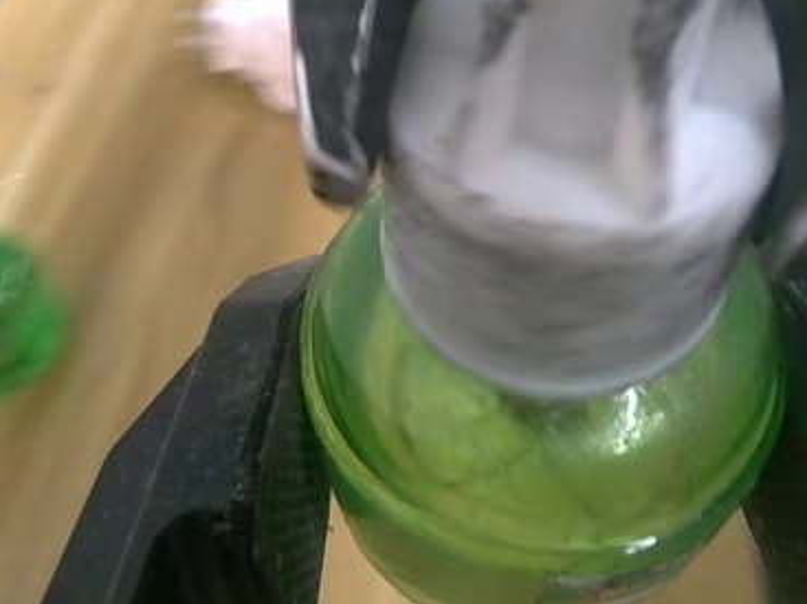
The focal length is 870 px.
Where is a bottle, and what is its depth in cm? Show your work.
Pixel: (546, 394)
Edges: (387, 155), (772, 169)
Apparent size = √((772 - 387)² + (169 - 155)²) = 385 px
True size ≈ 2.5 cm
Distance from the camera = focal length · true size / apparent size = 870 · 2.5 / 385 = 5.6 cm
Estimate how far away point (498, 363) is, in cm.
6.1
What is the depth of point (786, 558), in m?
0.072
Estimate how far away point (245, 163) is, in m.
0.315
